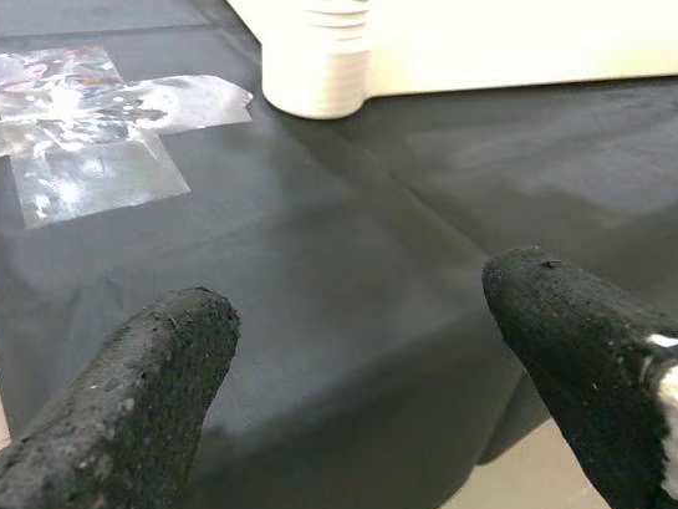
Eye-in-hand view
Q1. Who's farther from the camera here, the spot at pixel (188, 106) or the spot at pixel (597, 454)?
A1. the spot at pixel (188, 106)

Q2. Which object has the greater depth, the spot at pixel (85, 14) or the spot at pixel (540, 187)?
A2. the spot at pixel (85, 14)

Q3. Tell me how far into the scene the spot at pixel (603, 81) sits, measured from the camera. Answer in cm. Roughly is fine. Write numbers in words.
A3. thirty-five centimetres

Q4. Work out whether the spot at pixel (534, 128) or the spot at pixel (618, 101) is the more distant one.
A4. the spot at pixel (618, 101)

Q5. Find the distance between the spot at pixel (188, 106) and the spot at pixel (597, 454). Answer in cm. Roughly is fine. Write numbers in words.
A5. twenty-three centimetres

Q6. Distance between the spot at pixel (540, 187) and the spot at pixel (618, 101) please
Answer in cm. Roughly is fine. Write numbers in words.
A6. fourteen centimetres

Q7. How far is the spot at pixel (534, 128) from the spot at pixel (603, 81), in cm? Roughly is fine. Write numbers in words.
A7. twelve centimetres

